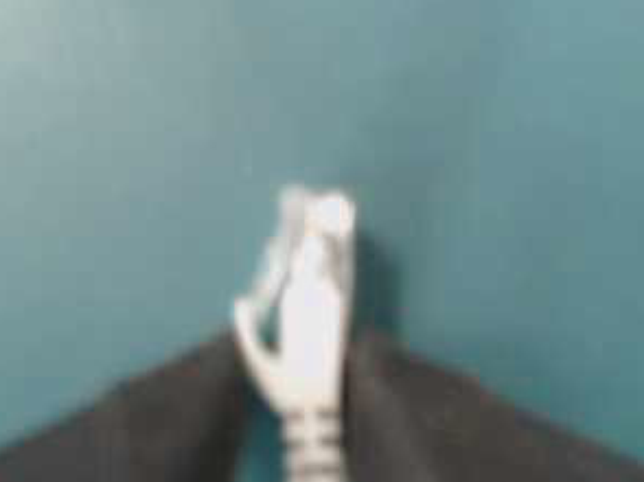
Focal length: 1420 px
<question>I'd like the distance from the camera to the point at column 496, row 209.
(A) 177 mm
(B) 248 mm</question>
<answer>A</answer>
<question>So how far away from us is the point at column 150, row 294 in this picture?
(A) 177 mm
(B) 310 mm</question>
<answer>A</answer>
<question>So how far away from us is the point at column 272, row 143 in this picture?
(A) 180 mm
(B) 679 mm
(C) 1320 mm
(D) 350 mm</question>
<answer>A</answer>
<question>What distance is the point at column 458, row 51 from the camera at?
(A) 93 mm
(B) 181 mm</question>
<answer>B</answer>
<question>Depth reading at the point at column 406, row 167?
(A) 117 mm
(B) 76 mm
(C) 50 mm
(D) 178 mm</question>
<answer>D</answer>
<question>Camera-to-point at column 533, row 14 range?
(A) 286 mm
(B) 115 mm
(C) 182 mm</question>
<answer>C</answer>
